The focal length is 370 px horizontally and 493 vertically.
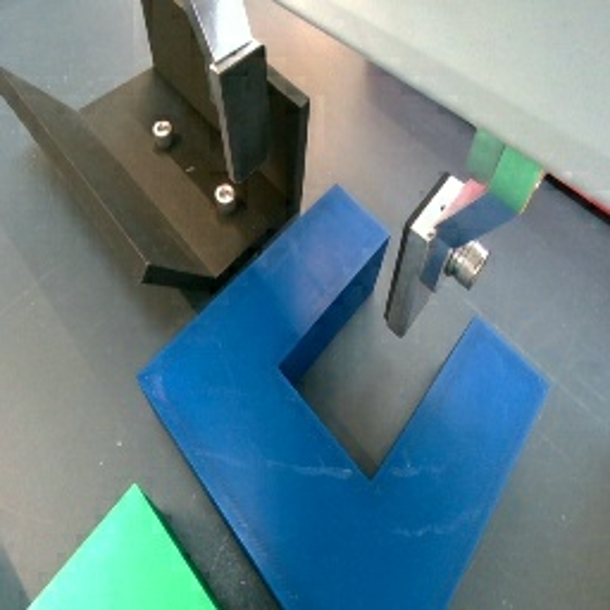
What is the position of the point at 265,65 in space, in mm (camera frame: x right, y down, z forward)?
(-14, -79, 162)

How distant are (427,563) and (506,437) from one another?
0.042 metres

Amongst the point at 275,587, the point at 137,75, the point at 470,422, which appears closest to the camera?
the point at 275,587

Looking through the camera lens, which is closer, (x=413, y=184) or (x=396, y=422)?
(x=396, y=422)

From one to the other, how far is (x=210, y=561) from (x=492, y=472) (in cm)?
9.4

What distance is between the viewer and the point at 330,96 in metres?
0.237

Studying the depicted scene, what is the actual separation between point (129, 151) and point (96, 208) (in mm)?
66

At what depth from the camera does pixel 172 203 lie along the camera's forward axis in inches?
7.12

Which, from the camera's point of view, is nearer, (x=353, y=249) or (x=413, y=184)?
(x=353, y=249)

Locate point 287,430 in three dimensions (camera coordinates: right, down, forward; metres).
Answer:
(-0.003, 0.029, 0.115)

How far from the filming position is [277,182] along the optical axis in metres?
0.187

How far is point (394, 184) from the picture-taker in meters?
0.207

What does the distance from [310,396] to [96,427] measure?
0.083 metres

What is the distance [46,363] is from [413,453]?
0.144m

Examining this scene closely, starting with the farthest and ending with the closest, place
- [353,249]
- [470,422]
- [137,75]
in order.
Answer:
1. [137,75]
2. [353,249]
3. [470,422]

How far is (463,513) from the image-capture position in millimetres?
108

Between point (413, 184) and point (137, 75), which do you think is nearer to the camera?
point (413, 184)

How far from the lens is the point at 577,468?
147 millimetres

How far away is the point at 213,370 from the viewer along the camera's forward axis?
0.399ft

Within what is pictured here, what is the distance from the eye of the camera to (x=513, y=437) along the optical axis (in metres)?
0.119

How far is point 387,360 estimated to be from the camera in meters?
0.161

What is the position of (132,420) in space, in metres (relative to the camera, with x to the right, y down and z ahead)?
(-0.064, 0.034, 0.143)

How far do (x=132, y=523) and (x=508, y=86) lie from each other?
0.114 m
